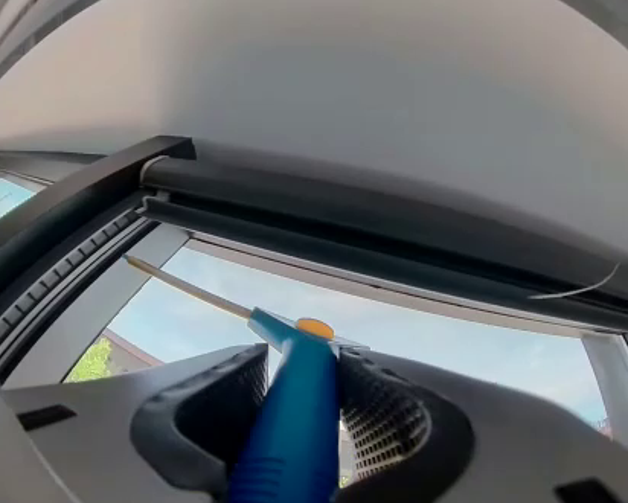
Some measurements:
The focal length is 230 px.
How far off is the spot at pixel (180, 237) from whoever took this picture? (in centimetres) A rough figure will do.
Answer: Estimated at 27cm.
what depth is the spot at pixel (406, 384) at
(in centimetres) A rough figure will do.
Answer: Around 7cm.
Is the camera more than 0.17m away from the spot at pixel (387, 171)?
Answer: yes
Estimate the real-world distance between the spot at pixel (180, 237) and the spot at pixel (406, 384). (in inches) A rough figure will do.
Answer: I get 11in.
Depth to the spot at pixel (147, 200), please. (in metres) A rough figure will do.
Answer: It's roughly 0.20m from the lens.
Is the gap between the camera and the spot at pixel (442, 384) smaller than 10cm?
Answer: yes
